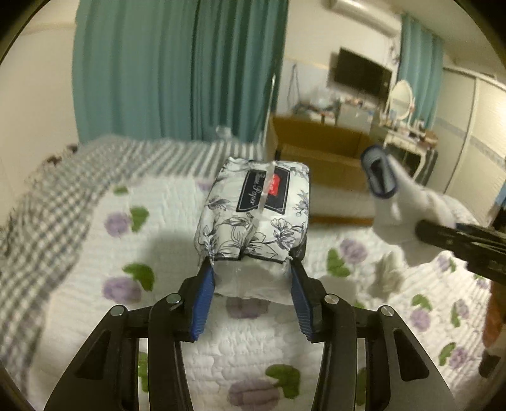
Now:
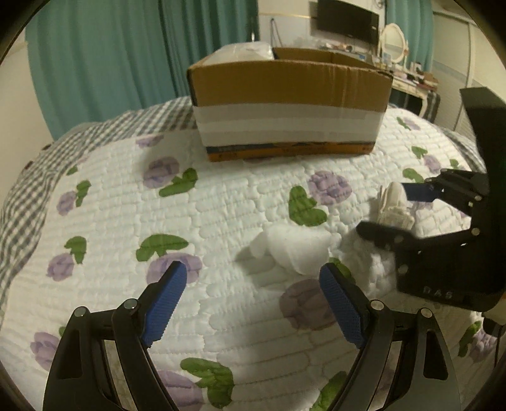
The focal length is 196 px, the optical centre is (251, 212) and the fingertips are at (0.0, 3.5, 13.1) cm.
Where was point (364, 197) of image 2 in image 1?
[375, 259]
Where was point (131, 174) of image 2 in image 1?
[196, 215]
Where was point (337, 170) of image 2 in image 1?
[359, 238]
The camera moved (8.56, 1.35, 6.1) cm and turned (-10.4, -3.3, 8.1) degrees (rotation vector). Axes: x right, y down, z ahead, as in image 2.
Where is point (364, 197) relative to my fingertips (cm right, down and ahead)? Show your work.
Match in image 1: (375, 259)
Lens distortion: too large to triangulate
Depth ≈ 17.1 cm
Right of the camera ≈ 11.3 cm
Down from the camera ≈ -1.5 cm
Offset = (right, down, depth) - fingertips = (11.3, -1.5, 17.1) - (0.0, 3.5, 13.1) = (11.3, -5.0, 4.0) cm
Between the fingers? no
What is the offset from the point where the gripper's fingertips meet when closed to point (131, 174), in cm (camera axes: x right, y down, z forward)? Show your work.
Match in image 1: (196, 215)
Lens distortion: too large to triangulate
Depth ≈ 20.7 cm
Right of the camera ≈ -14.9 cm
Down from the camera ≈ -4.8 cm
Offset = (right, down, depth) - fingertips = (-14.9, -4.8, 20.7) - (0.0, 3.5, 13.1) = (-14.9, -8.3, 7.6) cm
Between the fingers? no
